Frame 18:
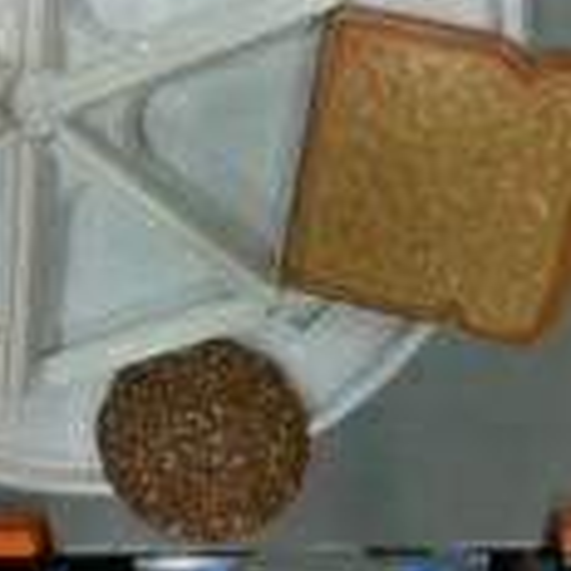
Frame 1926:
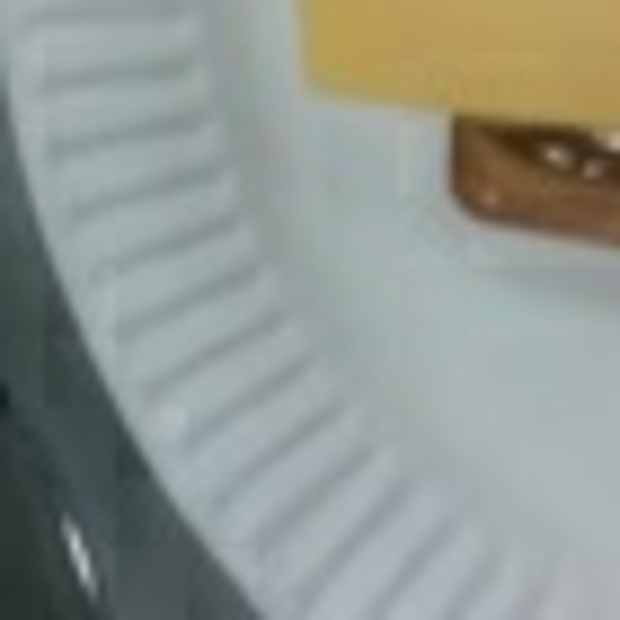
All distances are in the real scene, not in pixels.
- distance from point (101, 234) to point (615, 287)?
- Around 72 mm, point to point.
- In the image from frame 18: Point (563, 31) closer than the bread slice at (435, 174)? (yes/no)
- No.
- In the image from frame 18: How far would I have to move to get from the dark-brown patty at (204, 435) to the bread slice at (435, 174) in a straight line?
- Looks like 117 mm.
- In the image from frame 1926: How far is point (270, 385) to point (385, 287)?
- ~21 mm
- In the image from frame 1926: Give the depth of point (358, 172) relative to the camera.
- I'd estimate 180 mm.
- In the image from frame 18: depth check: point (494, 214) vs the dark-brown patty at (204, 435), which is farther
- The dark-brown patty at (204, 435) sits farther back.
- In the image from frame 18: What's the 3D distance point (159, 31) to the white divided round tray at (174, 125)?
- I get 26 mm.
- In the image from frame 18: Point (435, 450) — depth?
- I'd say 363 mm.
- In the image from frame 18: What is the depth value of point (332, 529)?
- Somewhere near 386 mm.
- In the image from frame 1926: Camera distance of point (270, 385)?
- I'd say 186 mm.
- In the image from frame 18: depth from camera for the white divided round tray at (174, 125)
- 224 mm from the camera.
